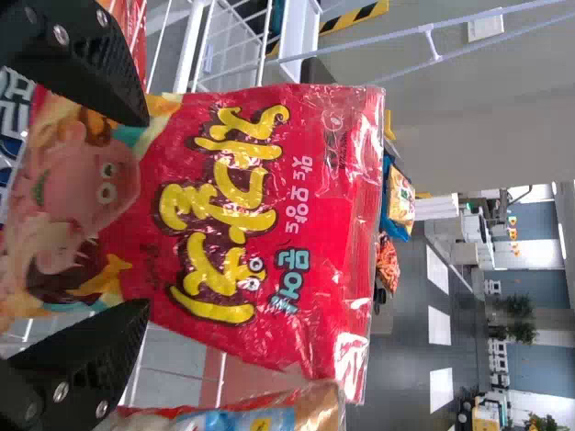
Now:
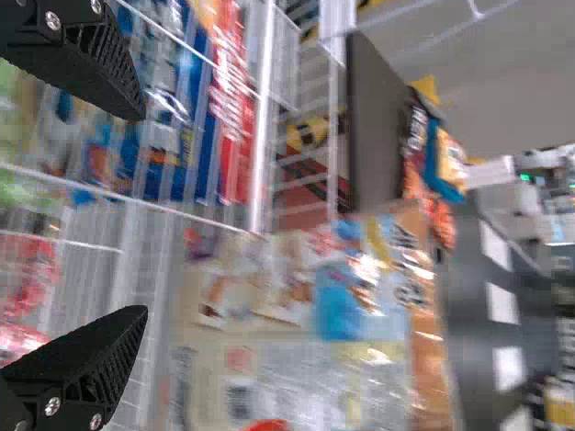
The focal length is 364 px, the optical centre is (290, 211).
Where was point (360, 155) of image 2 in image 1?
hidden
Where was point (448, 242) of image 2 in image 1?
[391, 283]
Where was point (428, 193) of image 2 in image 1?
[378, 233]
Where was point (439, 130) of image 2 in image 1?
[393, 168]
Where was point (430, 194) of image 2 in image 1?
[379, 234]
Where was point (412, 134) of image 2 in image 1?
hidden
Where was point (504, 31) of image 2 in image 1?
[460, 77]
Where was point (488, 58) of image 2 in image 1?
[443, 100]
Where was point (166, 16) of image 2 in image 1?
hidden
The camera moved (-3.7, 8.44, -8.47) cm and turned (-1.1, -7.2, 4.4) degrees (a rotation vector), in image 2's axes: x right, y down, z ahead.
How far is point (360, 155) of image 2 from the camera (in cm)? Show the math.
Same point in image 1: hidden, so can't triangulate
Depth: about 98.9 cm
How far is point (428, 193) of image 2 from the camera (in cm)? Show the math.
Same point in image 1: (378, 233)
Lens distortion: small
Without the rotation = (378, 233) rotated by (1.1, 7.2, -4.4) degrees = (429, 218)
Parallax in y = 218 - 193 = 25 px
Pixels from centre = 218 - 211 = 7 px
Depth = (focal length * move down - pixels from centre * move ahead) / parallax = (364 * 8.44 - 7 * (-8.47)) / 25 = (3072.16 - (-59.29)) / 25 = 3131.45 / 25 = 125.3 cm
